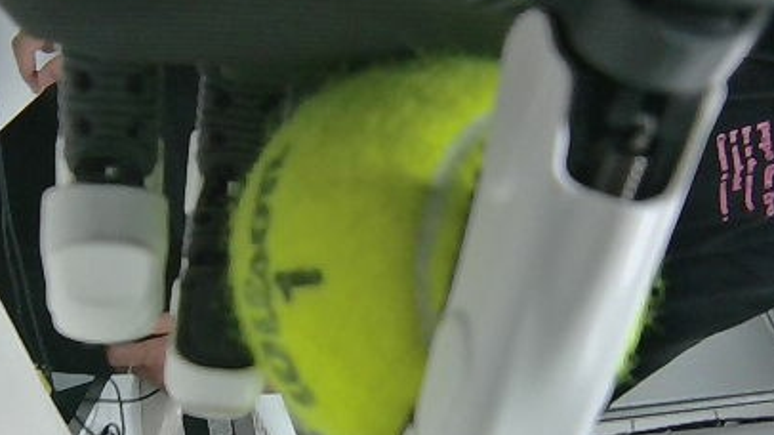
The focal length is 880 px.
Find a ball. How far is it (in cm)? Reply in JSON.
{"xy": [351, 214], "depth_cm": 10.2}
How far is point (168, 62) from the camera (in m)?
0.10
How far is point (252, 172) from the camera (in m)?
0.11
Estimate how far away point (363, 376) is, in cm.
10.9
